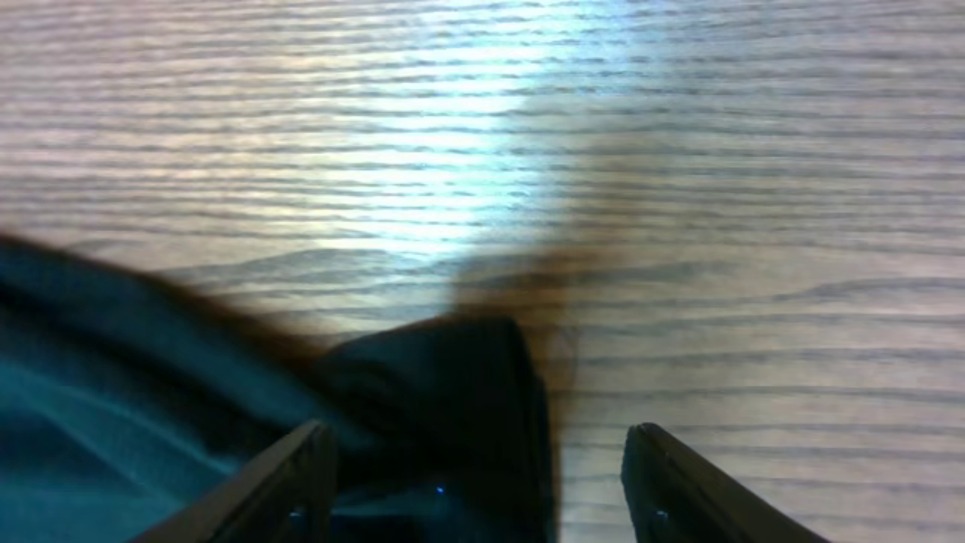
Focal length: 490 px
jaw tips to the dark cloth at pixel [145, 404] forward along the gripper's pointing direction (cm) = 5.4
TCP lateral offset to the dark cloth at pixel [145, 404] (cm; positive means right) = -11.0
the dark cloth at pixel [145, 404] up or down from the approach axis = down
